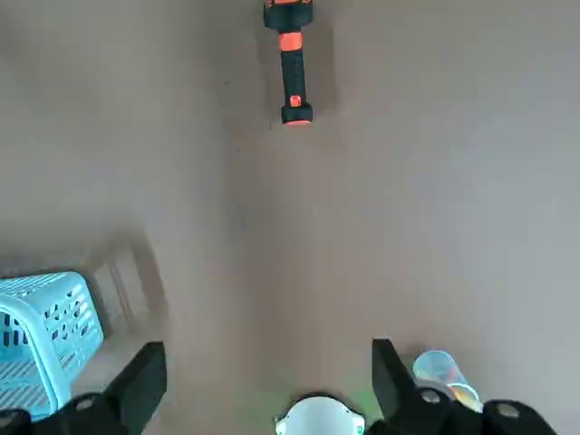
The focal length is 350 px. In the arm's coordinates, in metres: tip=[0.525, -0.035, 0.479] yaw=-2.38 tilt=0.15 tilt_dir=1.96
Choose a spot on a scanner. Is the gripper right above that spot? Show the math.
Scanner: at (290, 62)
Where the gripper would land: (301, 181)
Gap right in the picture ≈ -0.014 m
Gap up in the picture ≈ 0.181 m
Picture right, in the arm's axes = (cos(yaw), sin(yaw)) = (cos(-2.38), sin(-2.38)) = (-0.724, -0.690)
Picture up, in the arm's axes = (-sin(yaw), cos(yaw)) = (0.690, -0.724)
Move = gap right × picture right + gap up × picture up = -0.014 × (-0.724, -0.690) + 0.181 × (0.690, -0.724) = (0.135, -0.121) m
New position = tip + move = (0.525, -0.035) + (0.135, -0.121) = (0.660, -0.156) m
Distance to move = √(0.135² + (-0.121)²) = 0.181 m
Lined up (within 0.02 m)? 0.181 ≥ 0.02, so no
